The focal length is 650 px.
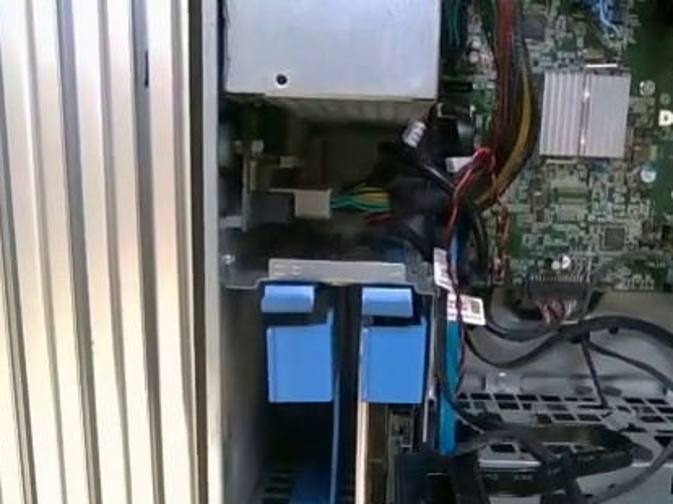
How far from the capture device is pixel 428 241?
29.1cm

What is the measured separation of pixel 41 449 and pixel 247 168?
263mm

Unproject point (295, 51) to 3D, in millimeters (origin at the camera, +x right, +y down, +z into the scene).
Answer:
(-12, -58, 191)

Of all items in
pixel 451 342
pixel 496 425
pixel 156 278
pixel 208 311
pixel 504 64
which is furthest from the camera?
pixel 156 278

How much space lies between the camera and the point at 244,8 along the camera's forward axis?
7.48 inches

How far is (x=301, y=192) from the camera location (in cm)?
25.9

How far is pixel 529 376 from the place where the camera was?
0.365m

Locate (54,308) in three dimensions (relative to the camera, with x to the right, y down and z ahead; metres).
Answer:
(-0.161, 0.032, 0.377)

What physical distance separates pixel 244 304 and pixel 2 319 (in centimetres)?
21.2

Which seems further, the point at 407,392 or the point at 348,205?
the point at 348,205

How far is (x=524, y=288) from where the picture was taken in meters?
0.342

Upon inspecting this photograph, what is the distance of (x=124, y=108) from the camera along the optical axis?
362 millimetres

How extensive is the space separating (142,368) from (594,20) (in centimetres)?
31.0

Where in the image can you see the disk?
(386, 444)

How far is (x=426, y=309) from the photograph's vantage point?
0.700 feet

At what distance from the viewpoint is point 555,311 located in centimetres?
33.9

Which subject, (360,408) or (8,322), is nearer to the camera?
(360,408)

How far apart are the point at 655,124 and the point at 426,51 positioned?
0.198 m
